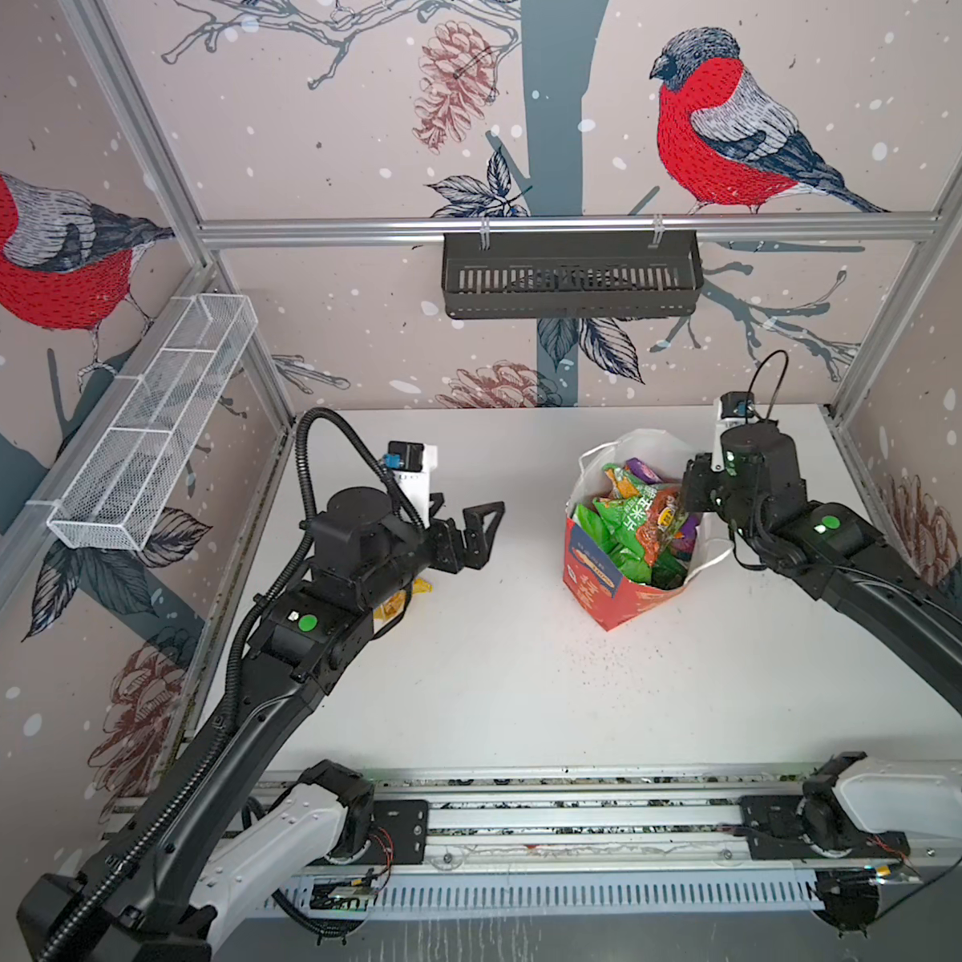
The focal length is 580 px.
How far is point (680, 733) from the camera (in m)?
0.824
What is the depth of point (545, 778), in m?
0.808
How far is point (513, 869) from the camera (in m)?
0.721
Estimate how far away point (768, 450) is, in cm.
54.8
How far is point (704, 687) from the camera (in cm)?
87.5
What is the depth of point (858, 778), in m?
0.621
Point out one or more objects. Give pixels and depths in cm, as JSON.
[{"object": "aluminium mounting rail", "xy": [657, 823], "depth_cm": 75.8}]
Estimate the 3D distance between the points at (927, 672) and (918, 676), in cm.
1.0
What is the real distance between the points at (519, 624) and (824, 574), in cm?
54.9
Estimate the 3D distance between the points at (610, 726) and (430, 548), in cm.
42.0
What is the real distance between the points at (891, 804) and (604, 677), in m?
0.393
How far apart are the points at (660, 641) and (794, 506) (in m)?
0.413
